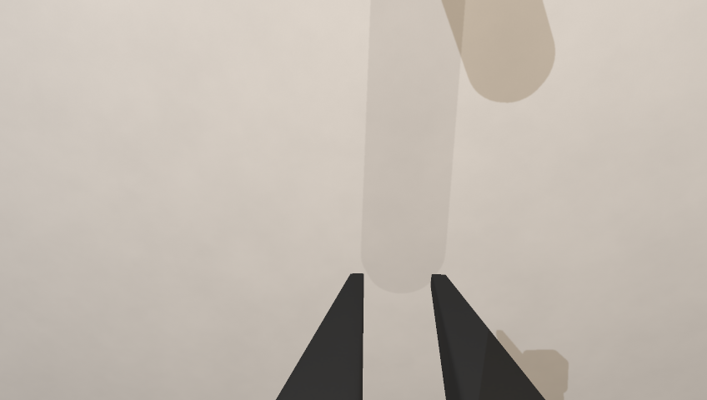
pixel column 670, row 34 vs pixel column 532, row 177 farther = Pixel column 532, row 177
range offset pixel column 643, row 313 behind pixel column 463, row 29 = 12.4 centimetres
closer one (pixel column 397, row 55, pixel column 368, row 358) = Pixel column 397, row 55
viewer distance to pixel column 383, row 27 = 30.4 centimetres
